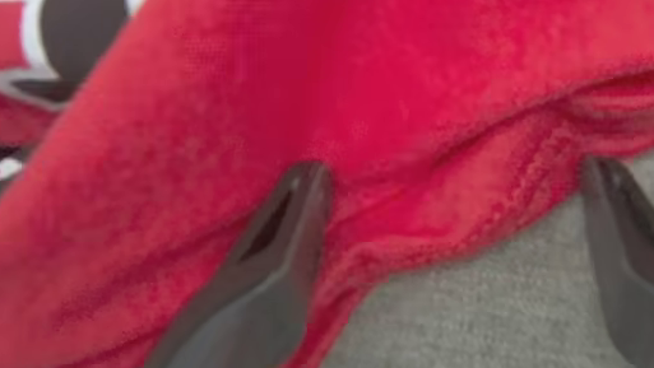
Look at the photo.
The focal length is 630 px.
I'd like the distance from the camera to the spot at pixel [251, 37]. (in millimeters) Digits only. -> 91
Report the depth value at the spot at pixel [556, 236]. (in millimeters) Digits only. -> 97
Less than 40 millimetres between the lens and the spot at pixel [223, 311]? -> No.
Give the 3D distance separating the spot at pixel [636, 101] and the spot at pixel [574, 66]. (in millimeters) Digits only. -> 12
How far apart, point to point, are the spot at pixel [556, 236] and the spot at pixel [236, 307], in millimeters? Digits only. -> 50
